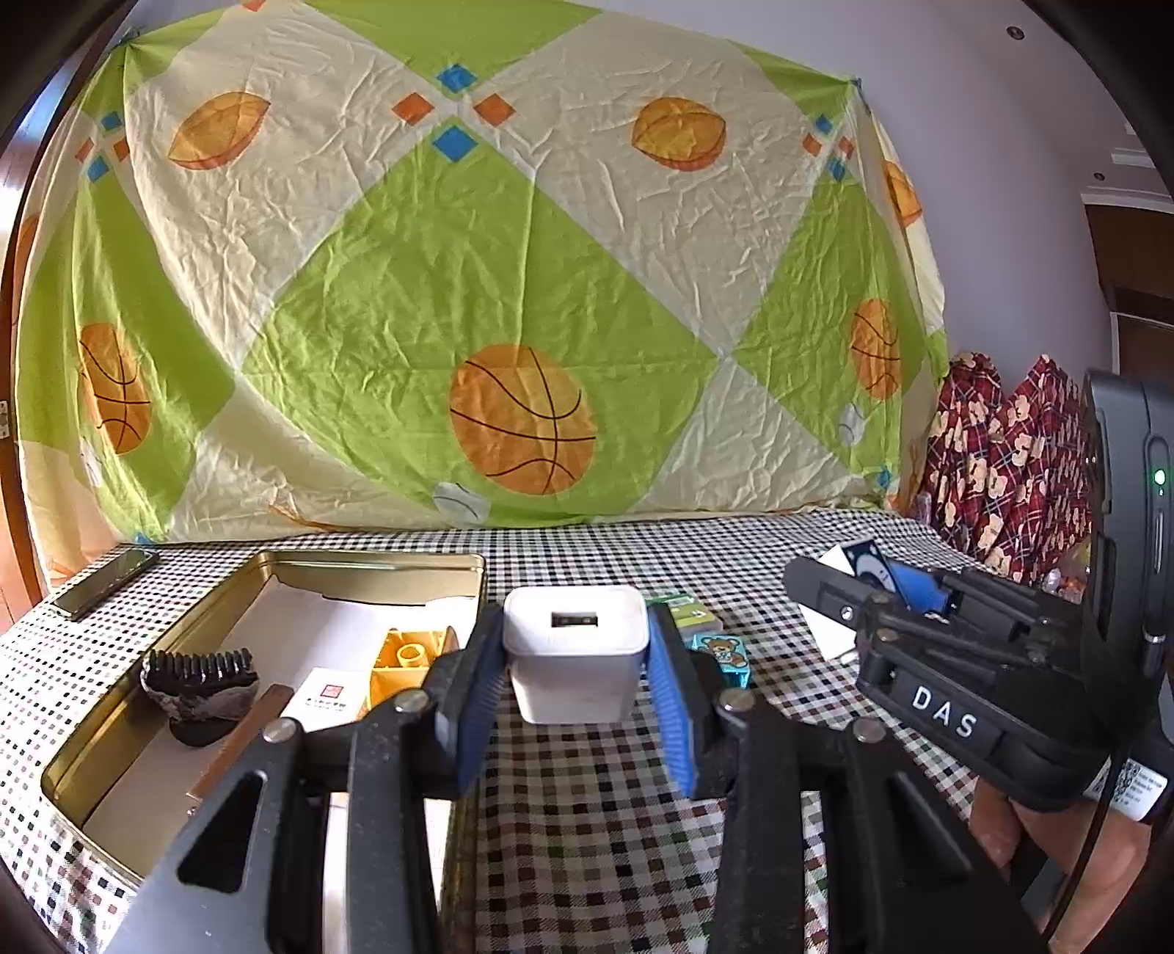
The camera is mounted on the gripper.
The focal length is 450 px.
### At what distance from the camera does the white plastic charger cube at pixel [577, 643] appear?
About 10.7 centimetres

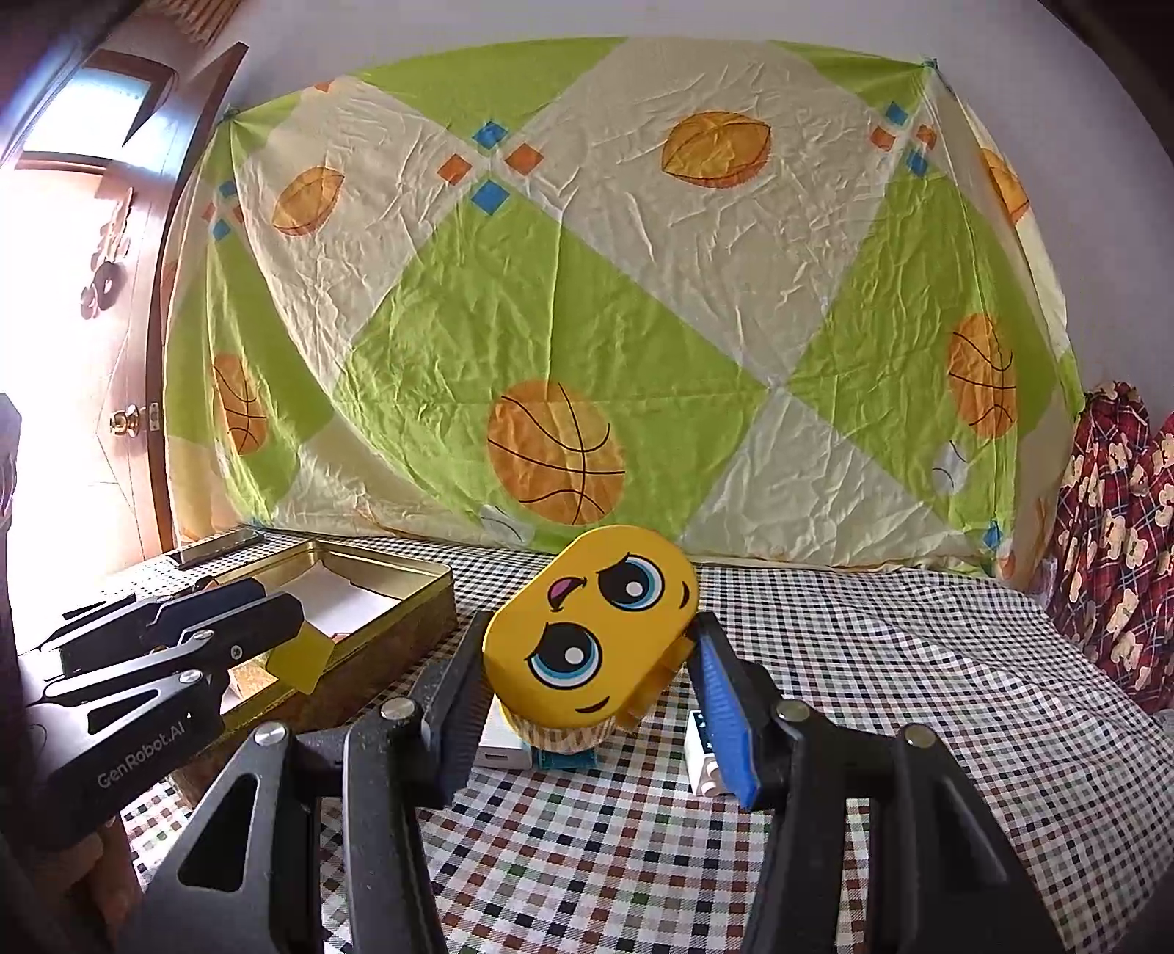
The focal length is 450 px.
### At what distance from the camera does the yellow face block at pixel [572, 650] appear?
About 9.9 centimetres

